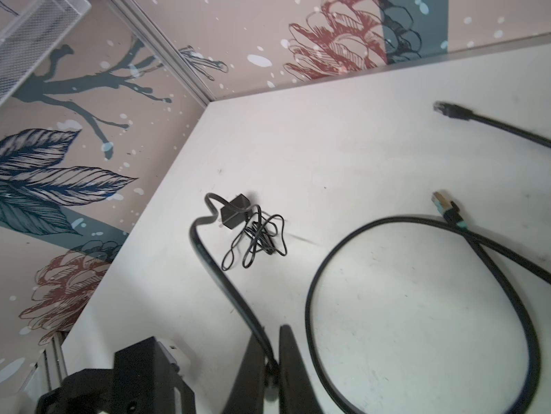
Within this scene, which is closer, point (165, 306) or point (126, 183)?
point (165, 306)

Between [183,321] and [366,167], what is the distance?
0.358 metres

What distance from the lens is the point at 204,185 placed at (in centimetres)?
52.2

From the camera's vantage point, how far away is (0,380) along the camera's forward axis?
1.726 feet

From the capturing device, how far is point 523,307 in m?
0.186

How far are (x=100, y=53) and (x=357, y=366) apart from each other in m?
0.780

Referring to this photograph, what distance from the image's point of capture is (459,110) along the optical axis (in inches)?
10.87

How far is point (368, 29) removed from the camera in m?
0.386

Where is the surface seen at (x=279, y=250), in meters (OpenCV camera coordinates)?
(0.006, 0.059, 0.336)

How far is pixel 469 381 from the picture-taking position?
0.614ft

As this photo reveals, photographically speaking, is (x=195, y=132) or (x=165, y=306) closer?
(x=165, y=306)

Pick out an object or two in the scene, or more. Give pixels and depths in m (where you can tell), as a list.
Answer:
- small adapter (232, 215): 0.386 m
- thin black power cord (236, 301)

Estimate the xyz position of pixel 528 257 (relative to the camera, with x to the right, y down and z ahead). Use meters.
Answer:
(0.215, 0.040, 0.200)

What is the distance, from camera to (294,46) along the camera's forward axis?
0.473 meters

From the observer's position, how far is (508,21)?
302 mm

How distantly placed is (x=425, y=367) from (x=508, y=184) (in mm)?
181

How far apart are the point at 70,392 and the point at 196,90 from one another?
2.388 feet

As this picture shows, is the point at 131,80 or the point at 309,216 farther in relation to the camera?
the point at 131,80
